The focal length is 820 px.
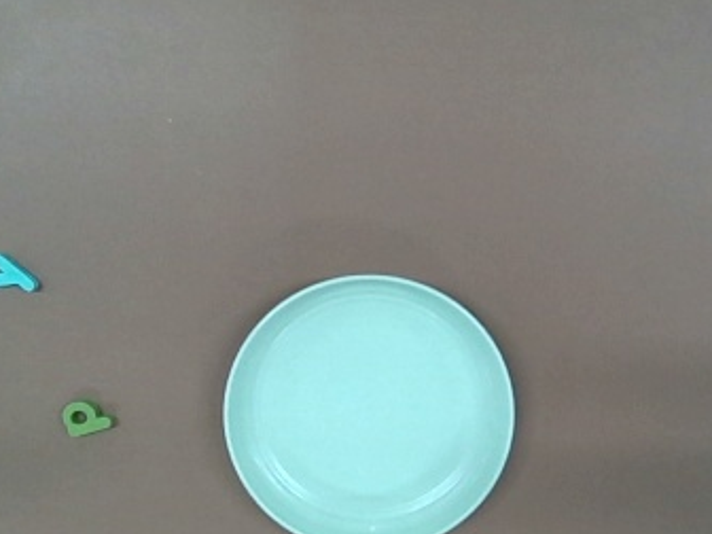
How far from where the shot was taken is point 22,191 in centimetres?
57.4

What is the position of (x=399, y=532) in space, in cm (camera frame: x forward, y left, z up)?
(57.8, -3.1, -19.0)

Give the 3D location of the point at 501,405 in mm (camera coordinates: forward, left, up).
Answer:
(558, -100, -96)

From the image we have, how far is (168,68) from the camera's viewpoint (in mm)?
559

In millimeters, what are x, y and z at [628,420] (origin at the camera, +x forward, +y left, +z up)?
(575, -196, -110)

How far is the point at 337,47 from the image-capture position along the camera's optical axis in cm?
55.2

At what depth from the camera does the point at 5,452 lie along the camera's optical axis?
59.9 cm

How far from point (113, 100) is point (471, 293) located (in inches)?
10.84

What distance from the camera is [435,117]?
0.555m

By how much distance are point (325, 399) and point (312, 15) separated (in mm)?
260

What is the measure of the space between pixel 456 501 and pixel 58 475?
289mm

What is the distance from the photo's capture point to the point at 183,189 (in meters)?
0.568

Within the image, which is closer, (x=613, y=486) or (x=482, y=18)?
(x=482, y=18)

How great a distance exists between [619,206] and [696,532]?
0.816ft

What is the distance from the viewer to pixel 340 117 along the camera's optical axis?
1.829 ft

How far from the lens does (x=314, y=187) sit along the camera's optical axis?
1.851 ft

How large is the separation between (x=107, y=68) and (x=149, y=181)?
7.8 cm

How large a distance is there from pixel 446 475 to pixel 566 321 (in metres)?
0.139

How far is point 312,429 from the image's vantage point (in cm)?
58.0
